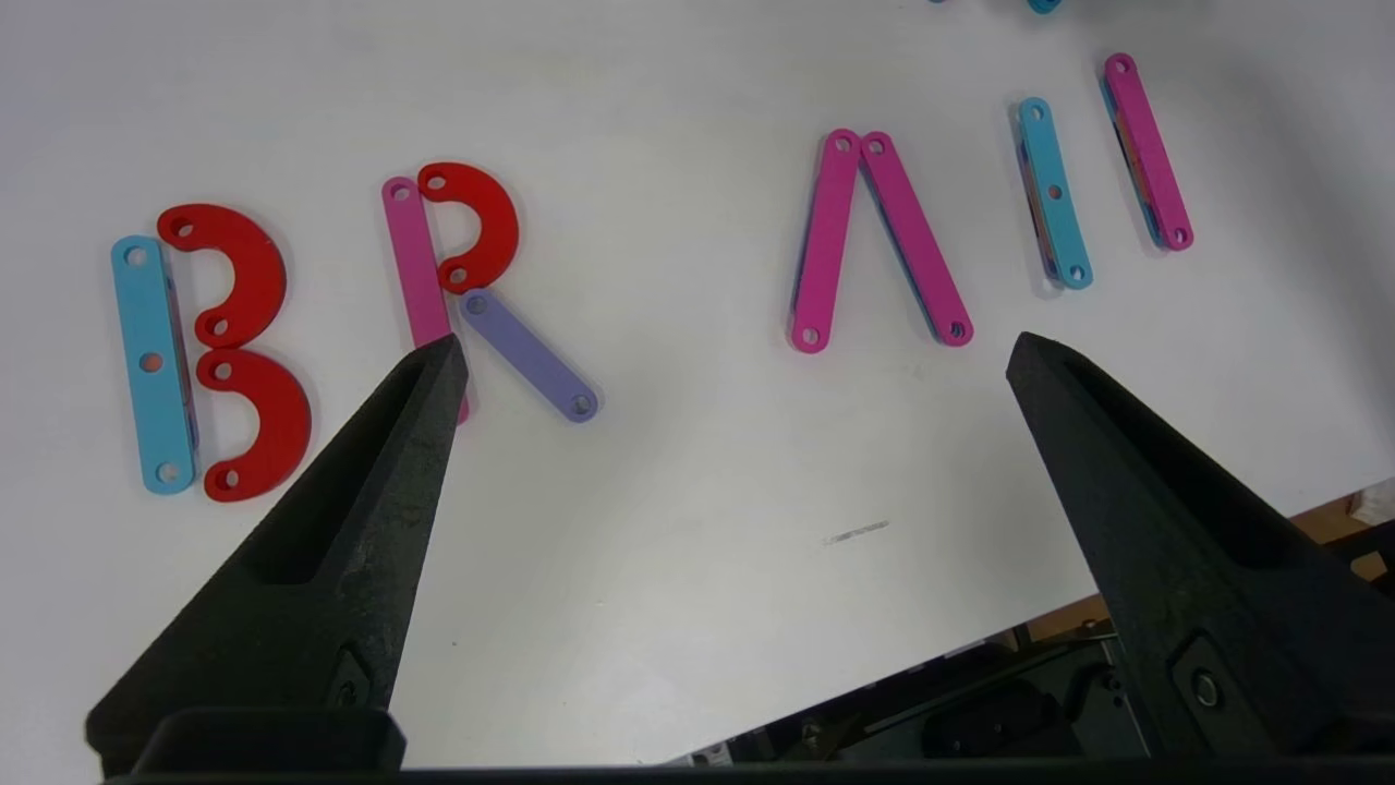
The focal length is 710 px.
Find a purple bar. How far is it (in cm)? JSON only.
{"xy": [528, 355], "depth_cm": 35.1}
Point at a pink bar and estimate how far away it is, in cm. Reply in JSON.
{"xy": [419, 278], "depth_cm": 34.9}
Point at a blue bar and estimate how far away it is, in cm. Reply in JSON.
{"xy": [152, 365], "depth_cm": 31.9}
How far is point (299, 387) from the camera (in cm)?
33.0
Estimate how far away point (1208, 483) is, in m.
0.086
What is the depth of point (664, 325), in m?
0.371
